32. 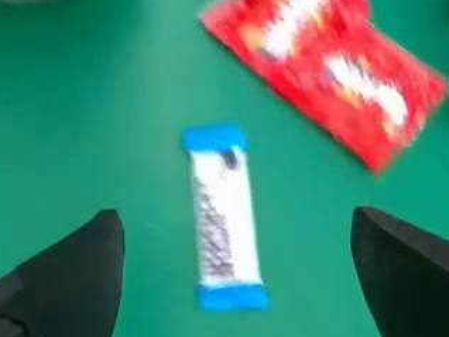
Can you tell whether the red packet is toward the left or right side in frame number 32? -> right
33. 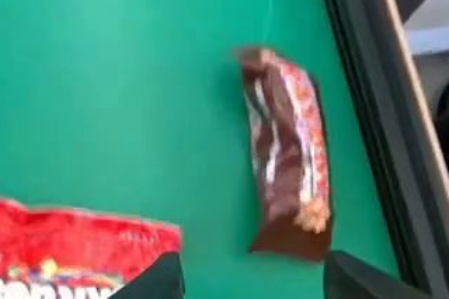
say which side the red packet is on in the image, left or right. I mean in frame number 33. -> left
